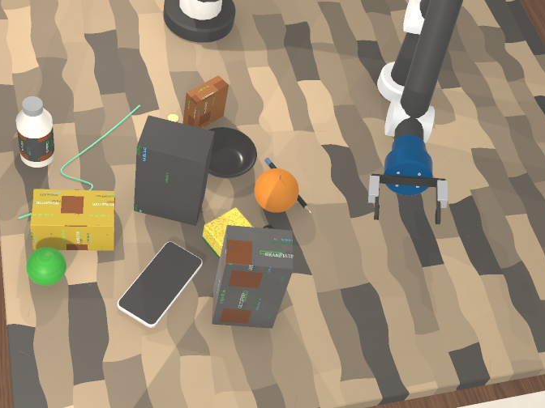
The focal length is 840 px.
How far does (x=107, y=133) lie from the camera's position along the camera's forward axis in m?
1.439

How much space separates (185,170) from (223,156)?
0.674ft

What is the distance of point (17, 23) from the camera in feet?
5.096

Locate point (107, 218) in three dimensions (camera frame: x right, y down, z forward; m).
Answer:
(-0.246, 0.022, 1.263)

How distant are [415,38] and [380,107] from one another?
0.516 ft

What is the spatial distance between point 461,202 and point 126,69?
0.648 metres

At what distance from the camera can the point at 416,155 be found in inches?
53.66

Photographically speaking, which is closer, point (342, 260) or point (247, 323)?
point (247, 323)

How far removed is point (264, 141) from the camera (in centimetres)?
148.9

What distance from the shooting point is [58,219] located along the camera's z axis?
1.249 metres

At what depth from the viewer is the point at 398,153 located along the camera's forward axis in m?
1.372

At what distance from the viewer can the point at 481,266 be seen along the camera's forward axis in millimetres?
1408

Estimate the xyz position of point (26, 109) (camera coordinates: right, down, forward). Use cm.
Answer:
(-37.2, -14.3, 128.5)

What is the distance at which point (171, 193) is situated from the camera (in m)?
1.303

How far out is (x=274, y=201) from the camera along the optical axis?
1.357m

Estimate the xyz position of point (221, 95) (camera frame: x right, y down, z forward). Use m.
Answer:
(-0.088, -0.185, 1.447)

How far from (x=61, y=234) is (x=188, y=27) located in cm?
51.1

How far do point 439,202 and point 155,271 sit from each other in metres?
0.458

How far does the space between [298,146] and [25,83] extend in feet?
1.599
